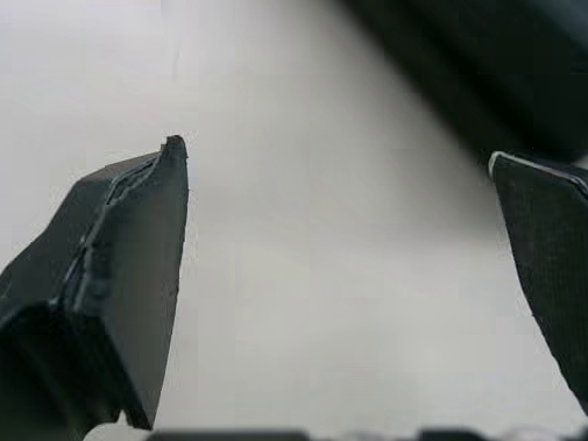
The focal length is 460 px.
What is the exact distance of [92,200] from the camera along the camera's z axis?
6.7 centimetres

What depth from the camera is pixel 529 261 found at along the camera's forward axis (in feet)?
0.276

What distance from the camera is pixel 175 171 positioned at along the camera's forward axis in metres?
0.090

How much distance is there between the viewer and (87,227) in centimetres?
6.3

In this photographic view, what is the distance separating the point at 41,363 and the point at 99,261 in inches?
0.57

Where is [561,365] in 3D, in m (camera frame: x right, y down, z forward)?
(0.045, 0.024, 0.075)

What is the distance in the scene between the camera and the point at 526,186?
83mm

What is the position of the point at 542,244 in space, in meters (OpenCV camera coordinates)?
(0.043, 0.004, 0.078)

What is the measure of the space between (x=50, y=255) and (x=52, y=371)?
0.015m

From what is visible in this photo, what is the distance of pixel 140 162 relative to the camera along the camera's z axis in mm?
80

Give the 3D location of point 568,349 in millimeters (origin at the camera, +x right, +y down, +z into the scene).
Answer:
(45, 21, 73)

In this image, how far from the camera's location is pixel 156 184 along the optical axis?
7.7cm

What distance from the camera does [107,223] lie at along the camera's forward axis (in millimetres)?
63

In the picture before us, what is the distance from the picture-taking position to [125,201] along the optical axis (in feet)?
0.217
